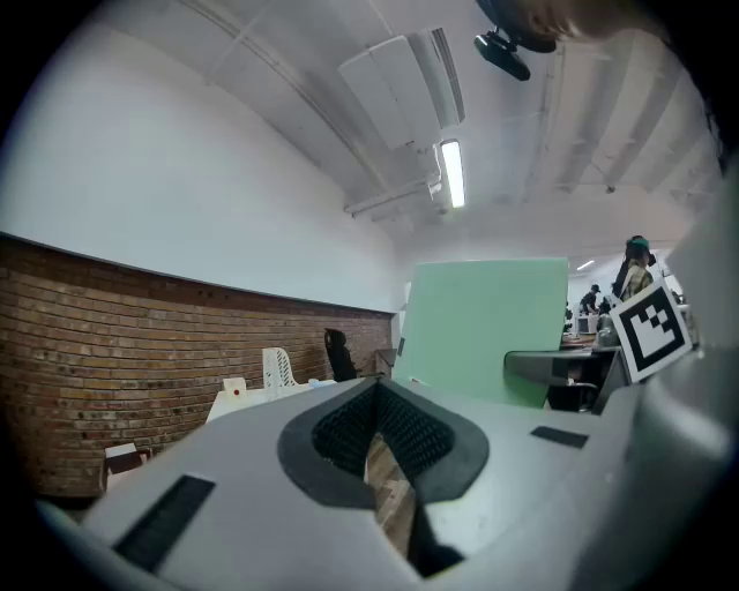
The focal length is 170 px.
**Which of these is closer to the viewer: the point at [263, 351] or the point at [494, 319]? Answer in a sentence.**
Pretty sure it's the point at [494, 319].

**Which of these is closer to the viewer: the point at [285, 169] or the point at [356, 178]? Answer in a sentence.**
Pretty sure it's the point at [285, 169].

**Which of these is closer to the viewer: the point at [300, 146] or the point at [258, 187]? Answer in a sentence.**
Pretty sure it's the point at [258, 187].

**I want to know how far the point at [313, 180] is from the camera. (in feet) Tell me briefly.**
Close to 5.7 ft.

